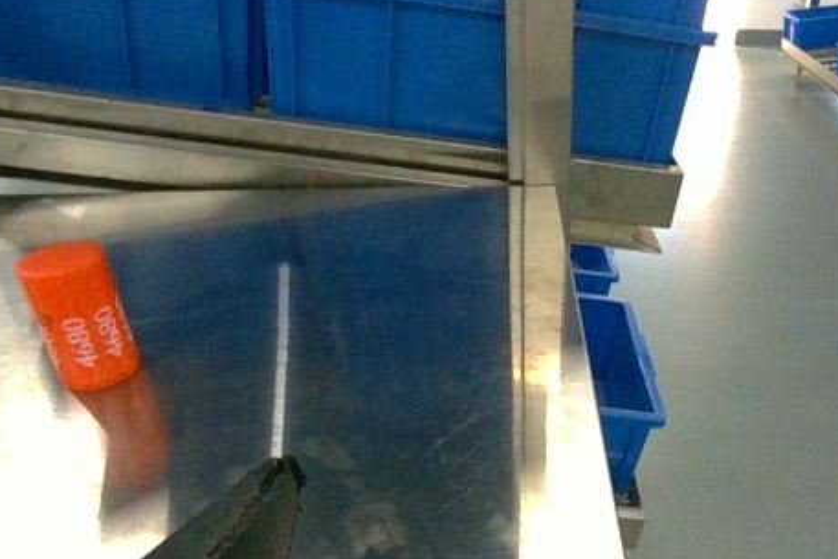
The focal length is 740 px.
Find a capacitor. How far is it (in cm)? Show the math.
Pixel: (81, 317)
Edges: (54, 244), (108, 388)
Apparent size = √((108 − 54)² + (388 − 244)²) = 154 px
Actual size ≈ 9.4 cm
Depth = focal length × actual size / apparent size = 740 × 9.4 / 154 = 45.2 cm
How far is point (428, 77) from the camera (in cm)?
78.8
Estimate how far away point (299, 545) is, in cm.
35.6
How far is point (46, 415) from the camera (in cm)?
44.0
